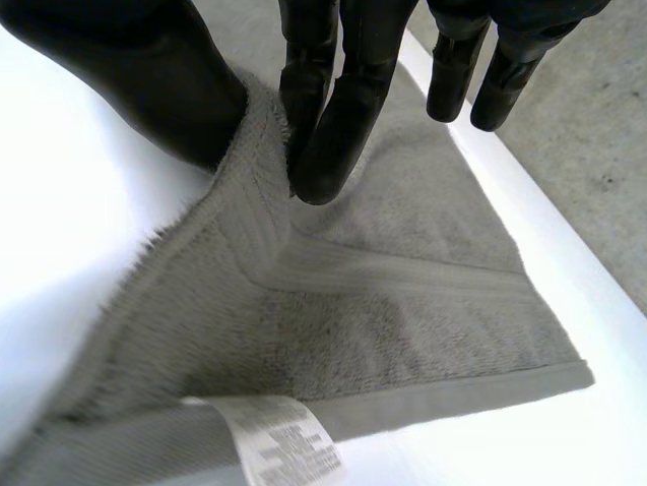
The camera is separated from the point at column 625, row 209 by 56.2 cm.
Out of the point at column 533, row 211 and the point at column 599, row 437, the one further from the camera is the point at column 533, row 211.
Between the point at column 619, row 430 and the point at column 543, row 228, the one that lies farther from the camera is the point at column 543, row 228.
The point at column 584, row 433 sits 31.9 cm from the camera.
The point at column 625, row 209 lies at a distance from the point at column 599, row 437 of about 37.0 cm.
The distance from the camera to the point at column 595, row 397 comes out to 35.4 cm.
